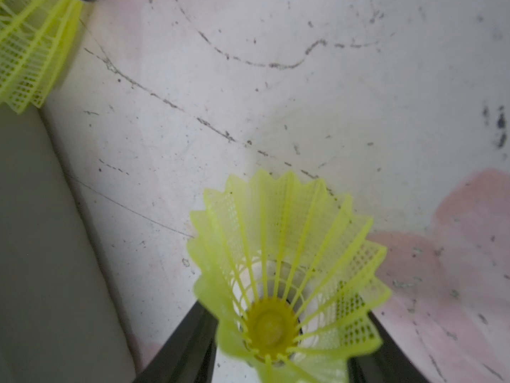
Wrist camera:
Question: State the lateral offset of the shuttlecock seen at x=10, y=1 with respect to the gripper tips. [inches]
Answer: left 3.9

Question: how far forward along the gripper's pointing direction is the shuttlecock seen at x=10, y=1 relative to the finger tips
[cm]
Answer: 3.9

